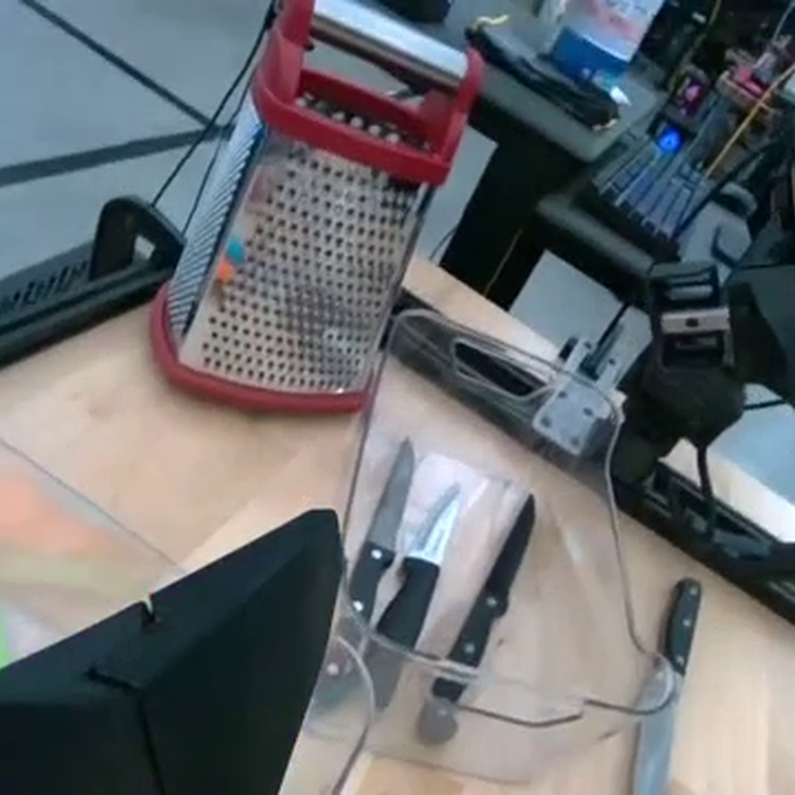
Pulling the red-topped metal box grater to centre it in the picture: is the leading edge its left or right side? right
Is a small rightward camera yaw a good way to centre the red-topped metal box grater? no
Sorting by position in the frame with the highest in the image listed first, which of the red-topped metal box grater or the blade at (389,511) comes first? the red-topped metal box grater
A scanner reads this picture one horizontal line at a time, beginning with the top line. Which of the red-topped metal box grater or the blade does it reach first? the red-topped metal box grater
